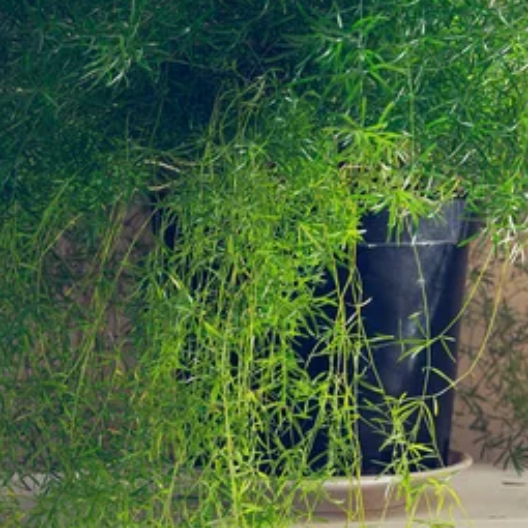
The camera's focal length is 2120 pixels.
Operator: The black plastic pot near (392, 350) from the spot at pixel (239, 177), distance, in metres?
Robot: The distance is about 0.18 m.
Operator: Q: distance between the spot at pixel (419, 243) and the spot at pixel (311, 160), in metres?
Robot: I'd say 0.13 m.
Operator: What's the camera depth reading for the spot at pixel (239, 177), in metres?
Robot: Depth: 1.26 m.
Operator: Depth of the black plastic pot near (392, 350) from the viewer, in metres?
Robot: Looks like 1.35 m.
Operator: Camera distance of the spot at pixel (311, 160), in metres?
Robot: Close to 1.27 m.
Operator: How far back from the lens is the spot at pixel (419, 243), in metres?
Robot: Approximately 1.35 m.
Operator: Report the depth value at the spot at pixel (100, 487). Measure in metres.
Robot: 1.25 m, roughly.
